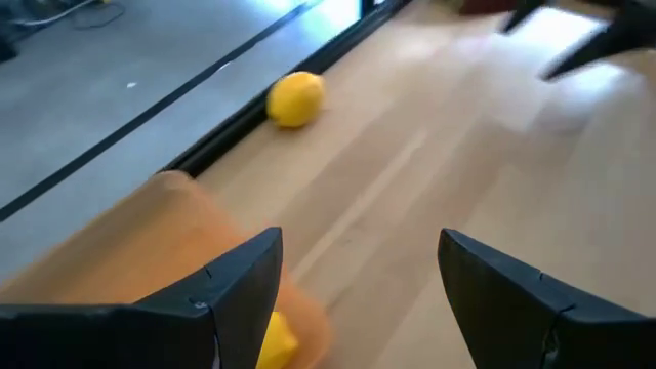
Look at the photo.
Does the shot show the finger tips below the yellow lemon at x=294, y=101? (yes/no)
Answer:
yes
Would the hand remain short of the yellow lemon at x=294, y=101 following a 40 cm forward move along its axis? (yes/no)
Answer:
no
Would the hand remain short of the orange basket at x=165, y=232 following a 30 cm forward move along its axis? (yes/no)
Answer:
no
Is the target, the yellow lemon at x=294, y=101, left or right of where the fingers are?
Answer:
left
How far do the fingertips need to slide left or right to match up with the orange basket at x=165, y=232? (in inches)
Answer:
left 6.2 in
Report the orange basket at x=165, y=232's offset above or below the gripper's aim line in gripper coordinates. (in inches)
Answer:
down 3.3 in
